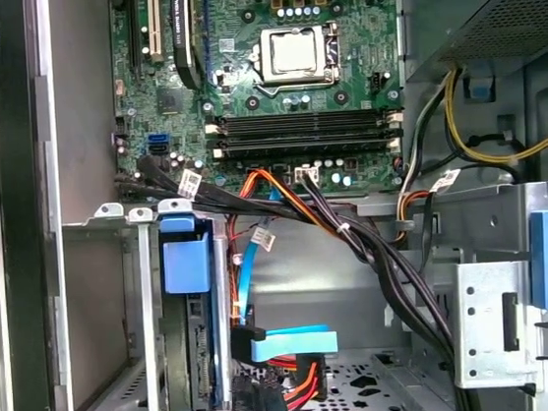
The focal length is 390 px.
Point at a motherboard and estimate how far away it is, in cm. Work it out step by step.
Pixel: (231, 88)
Edges: (115, 97), (400, 97)
Size in pixels = 400 - 115 = 285 px
True size ≈ 24.2 cm
Depth = focal length × true size / size in pixels = 390 × 24.2 / 285 = 33.1 cm
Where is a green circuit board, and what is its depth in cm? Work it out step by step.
Pixel: (155, 103)
Edges: (115, 97), (399, 97)
Size in pixels = 399 - 115 = 284 px
True size ≈ 24.1 cm
Depth = focal length × true size / size in pixels = 390 × 24.1 / 284 = 33.1 cm
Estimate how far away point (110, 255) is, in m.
0.32
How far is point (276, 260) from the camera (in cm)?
35.1
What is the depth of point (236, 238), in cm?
29.6
